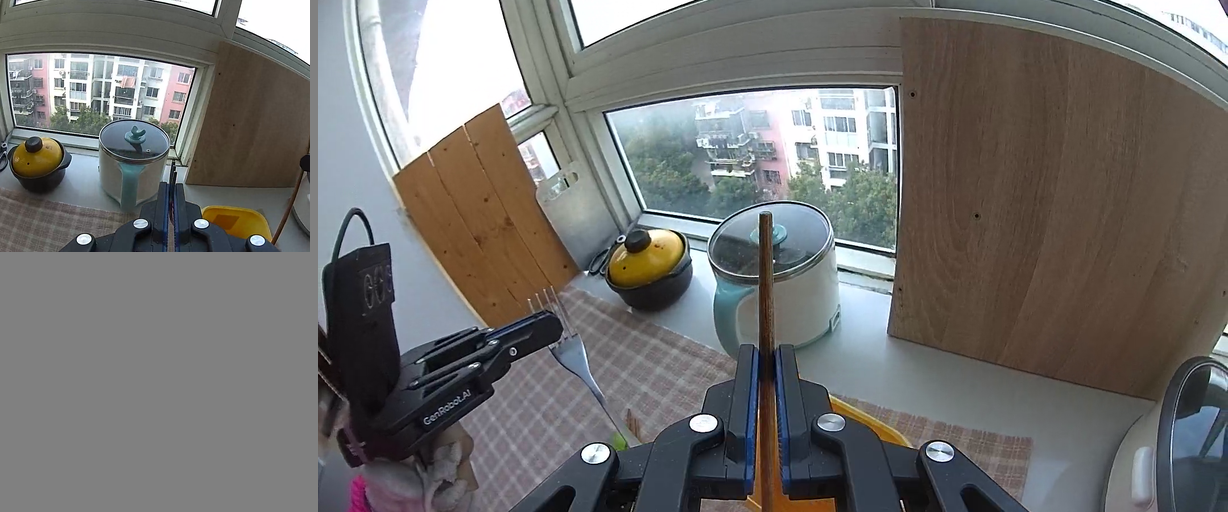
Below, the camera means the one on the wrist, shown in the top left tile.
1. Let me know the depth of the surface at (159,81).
0.524 metres
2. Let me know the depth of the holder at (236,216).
0.294 metres
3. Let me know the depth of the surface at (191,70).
0.503 metres
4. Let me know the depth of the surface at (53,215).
0.340 metres
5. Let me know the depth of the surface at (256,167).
0.511 metres
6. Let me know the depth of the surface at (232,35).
0.398 metres
